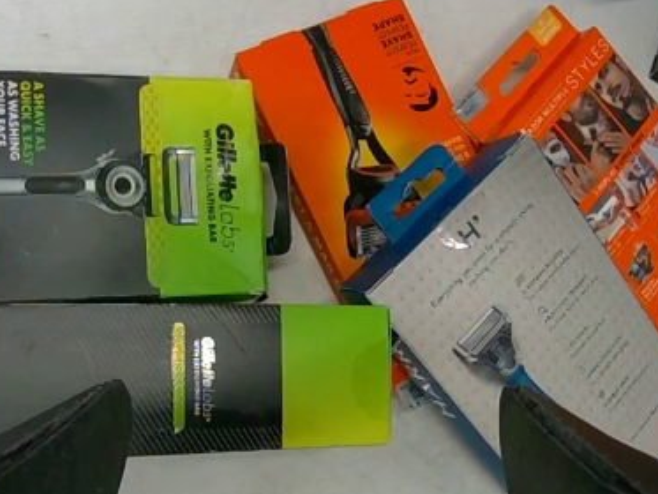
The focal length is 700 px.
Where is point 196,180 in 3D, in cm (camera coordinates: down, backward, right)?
(-2.8, -30.7, -5.7)

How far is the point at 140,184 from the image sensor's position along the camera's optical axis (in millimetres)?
300

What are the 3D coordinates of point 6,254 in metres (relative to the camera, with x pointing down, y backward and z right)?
(0.003, -0.280, -0.129)

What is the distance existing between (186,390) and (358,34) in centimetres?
21.3

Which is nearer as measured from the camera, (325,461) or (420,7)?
(325,461)

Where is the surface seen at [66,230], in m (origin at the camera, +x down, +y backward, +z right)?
(-0.007, -0.288, -0.108)

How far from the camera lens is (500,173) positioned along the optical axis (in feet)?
1.057

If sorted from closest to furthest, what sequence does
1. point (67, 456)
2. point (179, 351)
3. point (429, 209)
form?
point (67, 456) → point (179, 351) → point (429, 209)

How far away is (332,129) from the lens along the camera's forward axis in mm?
356

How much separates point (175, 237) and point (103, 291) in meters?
0.038

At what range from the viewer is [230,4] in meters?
0.381

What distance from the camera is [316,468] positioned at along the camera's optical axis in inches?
13.73

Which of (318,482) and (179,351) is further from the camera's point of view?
(318,482)

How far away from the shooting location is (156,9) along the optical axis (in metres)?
0.370

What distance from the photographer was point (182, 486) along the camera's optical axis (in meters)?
0.331

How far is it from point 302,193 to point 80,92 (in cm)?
11.0

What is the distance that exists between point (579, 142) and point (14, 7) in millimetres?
296

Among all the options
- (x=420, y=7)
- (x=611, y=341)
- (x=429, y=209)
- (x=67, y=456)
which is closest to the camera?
(x=67, y=456)

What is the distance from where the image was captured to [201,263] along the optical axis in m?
0.300

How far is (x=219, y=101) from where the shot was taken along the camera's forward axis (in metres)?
0.314

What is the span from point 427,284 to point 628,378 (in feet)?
0.427

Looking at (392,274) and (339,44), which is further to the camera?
(339,44)

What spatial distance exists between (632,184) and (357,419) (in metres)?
0.227
